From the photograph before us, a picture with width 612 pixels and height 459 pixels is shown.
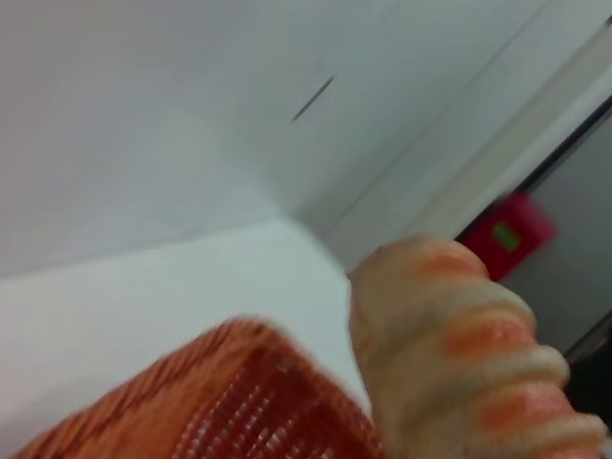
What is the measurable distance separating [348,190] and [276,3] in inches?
19.07

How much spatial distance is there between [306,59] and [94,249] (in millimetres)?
166

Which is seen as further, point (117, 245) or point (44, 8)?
point (117, 245)

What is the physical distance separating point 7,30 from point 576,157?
2.332 m

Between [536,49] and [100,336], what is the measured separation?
2.383 feet

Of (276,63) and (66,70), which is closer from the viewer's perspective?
(66,70)

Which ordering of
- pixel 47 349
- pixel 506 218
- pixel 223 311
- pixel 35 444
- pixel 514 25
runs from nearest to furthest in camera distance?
pixel 35 444 → pixel 47 349 → pixel 223 311 → pixel 514 25 → pixel 506 218

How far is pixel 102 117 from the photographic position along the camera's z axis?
1.414ft

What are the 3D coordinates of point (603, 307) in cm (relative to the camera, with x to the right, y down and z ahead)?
(82.7, 21.7, 262.9)

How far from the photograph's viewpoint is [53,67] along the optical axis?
368 mm

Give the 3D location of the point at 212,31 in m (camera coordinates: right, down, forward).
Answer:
(-0.044, -0.092, 0.441)

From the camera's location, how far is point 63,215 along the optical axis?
48.7cm

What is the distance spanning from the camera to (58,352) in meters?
0.485

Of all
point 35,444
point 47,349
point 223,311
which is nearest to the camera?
point 35,444

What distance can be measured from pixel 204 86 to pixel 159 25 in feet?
0.285

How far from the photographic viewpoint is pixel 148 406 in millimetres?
342

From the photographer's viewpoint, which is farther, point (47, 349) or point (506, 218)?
point (506, 218)

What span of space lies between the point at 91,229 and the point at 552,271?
223.2cm

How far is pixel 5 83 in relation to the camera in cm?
35.3

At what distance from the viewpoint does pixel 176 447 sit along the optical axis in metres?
0.410

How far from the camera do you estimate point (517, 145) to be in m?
1.894

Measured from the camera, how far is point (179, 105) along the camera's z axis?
0.482m

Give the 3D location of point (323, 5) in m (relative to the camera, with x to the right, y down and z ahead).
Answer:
(0.009, -0.123, 0.513)
